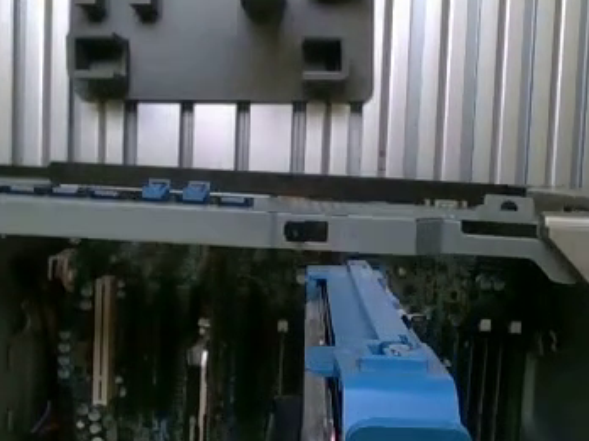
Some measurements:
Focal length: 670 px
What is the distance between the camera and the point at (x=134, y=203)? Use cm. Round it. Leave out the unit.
31
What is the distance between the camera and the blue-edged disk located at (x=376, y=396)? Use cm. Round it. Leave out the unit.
11
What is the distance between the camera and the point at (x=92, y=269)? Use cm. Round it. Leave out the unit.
46
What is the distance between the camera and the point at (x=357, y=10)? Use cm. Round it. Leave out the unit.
46
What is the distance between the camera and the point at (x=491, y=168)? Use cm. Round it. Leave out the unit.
48
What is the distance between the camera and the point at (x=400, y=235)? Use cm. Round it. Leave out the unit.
31
